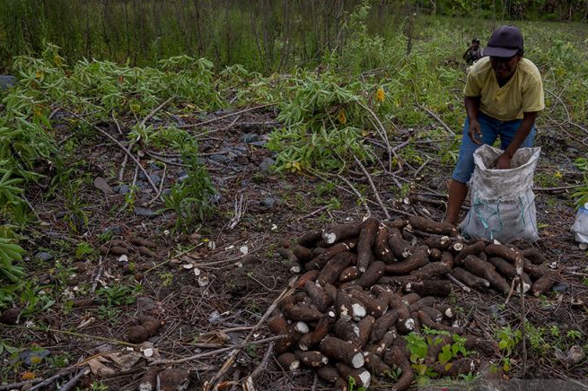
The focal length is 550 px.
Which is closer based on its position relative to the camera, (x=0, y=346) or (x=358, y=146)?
(x=0, y=346)

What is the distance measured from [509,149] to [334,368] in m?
1.73

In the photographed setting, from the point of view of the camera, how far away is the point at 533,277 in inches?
115

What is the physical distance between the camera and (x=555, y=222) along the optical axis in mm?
3719

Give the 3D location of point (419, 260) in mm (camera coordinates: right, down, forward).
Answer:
(659, 341, 2867)

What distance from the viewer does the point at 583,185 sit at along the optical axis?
4.17 meters

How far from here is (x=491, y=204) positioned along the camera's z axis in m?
3.18

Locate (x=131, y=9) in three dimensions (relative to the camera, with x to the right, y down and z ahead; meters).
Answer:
(-2.09, -2.39, 7.07)

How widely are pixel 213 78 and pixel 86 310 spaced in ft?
14.4

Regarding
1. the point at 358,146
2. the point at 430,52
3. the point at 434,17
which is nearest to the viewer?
the point at 358,146

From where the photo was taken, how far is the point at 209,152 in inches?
180

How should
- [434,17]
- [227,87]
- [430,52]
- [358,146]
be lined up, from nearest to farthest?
[358,146], [227,87], [430,52], [434,17]

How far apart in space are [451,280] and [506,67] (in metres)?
1.22

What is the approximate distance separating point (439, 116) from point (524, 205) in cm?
262

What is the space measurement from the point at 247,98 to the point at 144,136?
5.42ft

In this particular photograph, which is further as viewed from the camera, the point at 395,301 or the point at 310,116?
the point at 310,116

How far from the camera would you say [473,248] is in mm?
2973

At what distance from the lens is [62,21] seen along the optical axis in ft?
20.5

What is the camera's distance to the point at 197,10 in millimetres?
6466

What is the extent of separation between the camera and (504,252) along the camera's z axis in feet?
9.66

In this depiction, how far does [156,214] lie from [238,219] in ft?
1.78

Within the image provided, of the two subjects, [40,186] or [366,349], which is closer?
[366,349]

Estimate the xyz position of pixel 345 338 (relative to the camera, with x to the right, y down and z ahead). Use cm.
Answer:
(22, 61, 235)
